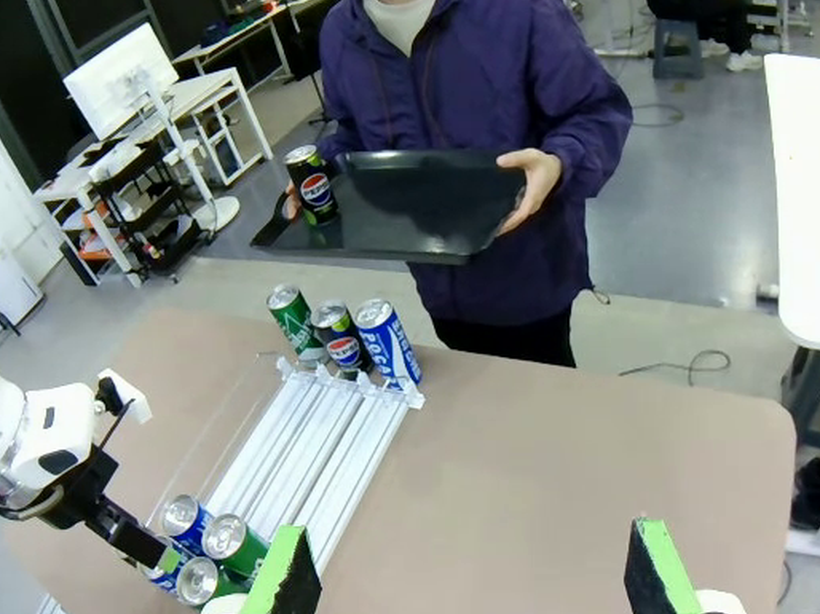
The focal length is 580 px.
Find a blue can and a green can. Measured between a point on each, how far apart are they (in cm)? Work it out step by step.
Blue can: pixel (382, 334), depth ≈ 70.2 cm
Green can: pixel (286, 302), depth ≈ 76.0 cm
Difference in the image plane ≈ 15.3 cm
Depth difference = 76.0 - 70.2 = 5.8 cm
Total distance = √(difference in the image plane² + depth difference²) = √(15.3² + 5.8²) = 16.4 cm
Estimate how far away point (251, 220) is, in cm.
305.9
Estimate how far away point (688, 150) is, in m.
2.737
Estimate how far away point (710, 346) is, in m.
1.878
